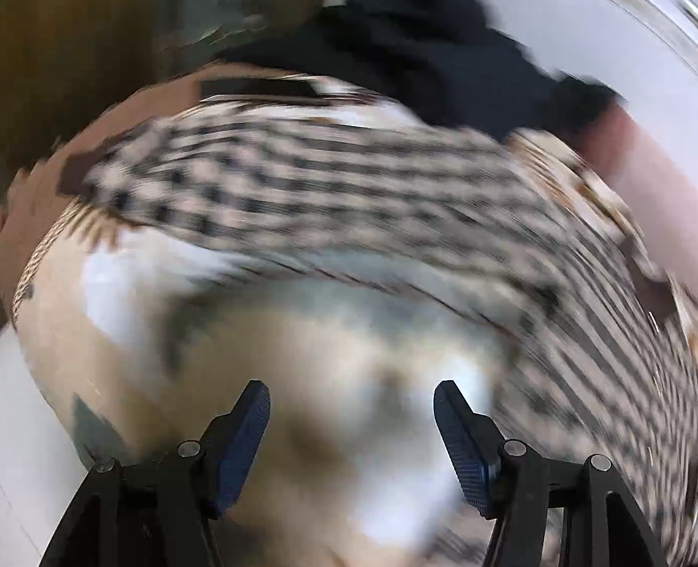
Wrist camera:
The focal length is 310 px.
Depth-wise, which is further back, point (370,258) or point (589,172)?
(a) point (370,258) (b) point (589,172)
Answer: (b) point (589,172)
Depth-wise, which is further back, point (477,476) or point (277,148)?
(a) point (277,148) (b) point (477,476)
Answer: (a) point (277,148)
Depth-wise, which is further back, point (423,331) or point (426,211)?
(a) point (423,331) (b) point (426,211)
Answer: (b) point (426,211)
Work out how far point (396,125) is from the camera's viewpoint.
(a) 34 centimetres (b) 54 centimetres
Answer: (a) 34 centimetres
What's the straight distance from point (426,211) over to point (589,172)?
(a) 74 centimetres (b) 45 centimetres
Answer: (b) 45 centimetres
